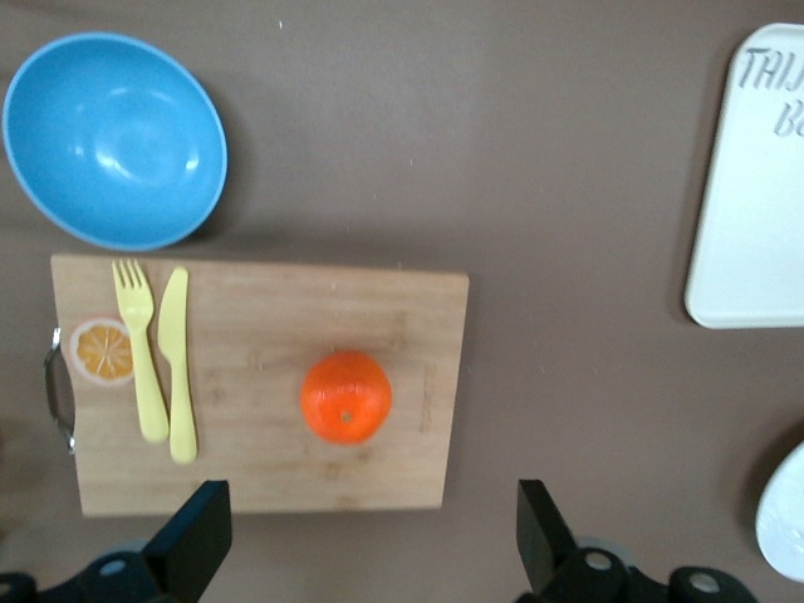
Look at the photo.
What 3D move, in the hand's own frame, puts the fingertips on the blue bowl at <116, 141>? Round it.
Travel 20 cm to the left, 16 cm up and 20 cm forward.

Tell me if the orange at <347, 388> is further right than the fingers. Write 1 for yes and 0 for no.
0

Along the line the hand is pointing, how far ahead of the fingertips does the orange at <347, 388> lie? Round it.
Estimated 21 cm.

